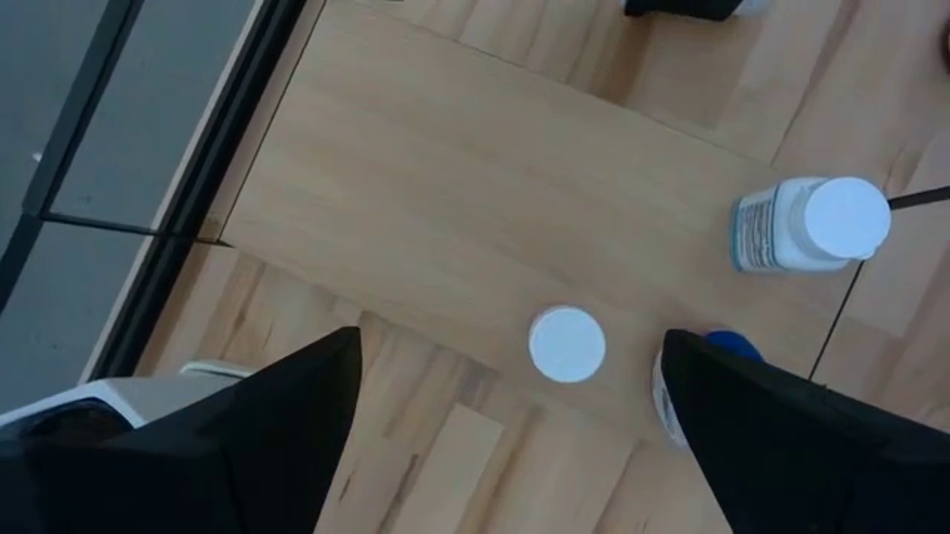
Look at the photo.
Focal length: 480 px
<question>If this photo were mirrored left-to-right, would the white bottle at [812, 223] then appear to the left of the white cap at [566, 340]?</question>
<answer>yes</answer>
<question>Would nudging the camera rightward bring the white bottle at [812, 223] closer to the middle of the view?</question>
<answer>yes</answer>
